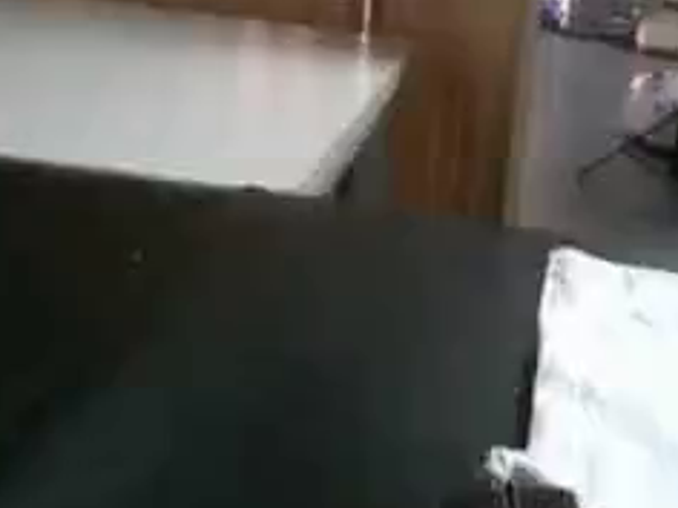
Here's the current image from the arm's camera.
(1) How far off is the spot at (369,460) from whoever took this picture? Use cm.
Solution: 33.3 centimetres
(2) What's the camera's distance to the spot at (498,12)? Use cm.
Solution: 97.1 centimetres
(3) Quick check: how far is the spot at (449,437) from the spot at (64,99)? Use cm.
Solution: 54.6 centimetres
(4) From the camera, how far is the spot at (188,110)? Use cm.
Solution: 79.1 centimetres
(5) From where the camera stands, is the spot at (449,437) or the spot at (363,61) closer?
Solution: The spot at (449,437)
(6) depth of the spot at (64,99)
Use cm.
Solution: 79.0 centimetres
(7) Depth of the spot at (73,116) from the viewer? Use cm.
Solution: 74.7 centimetres
